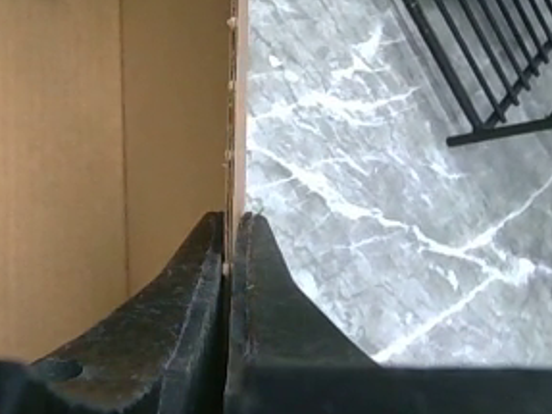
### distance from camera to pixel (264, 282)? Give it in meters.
about 0.106 m

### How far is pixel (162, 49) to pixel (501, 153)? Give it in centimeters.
about 21.6 cm

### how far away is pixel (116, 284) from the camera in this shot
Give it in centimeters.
about 24.1 cm

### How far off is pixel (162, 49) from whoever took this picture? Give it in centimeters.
about 21.9 cm

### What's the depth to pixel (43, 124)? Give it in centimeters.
about 22.8 cm

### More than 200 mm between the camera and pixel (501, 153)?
yes

